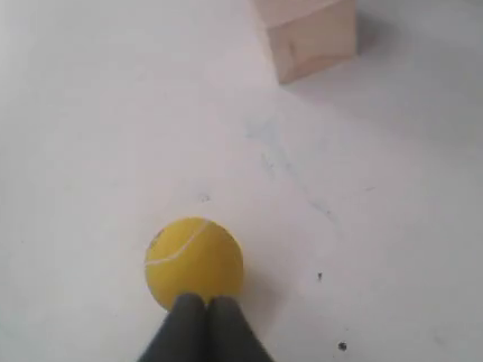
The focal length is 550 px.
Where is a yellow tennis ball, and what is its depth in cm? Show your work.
Pixel: (193, 256)
Edge pixels: (145, 269), (240, 253)
Size in pixels = sqrt((240 - 145)^2 + (269 - 253)^2) = 96 px
Actual size: about 5.5 cm
Distance from the camera = focal length * actual size / size in pixels = 550 * 5.5 / 96 = 31.5 cm
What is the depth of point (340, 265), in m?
0.339
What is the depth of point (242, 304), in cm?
34.3
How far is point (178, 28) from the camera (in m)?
0.455
